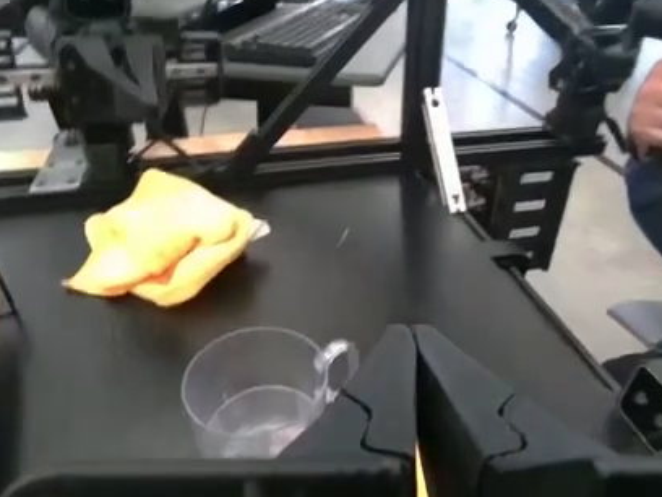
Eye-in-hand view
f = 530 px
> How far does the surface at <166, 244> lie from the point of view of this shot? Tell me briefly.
Roughly 44.4 centimetres.
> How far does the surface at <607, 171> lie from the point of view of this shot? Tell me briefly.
Roughly 273.7 centimetres.
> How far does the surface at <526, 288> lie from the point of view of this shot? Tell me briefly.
Roughly 44.1 centimetres.
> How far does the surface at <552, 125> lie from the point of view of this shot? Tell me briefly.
Roughly 71.6 centimetres.
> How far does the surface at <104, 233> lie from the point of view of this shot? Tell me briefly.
Roughly 48.3 centimetres.
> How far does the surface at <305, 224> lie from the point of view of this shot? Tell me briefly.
Roughly 54.8 centimetres.
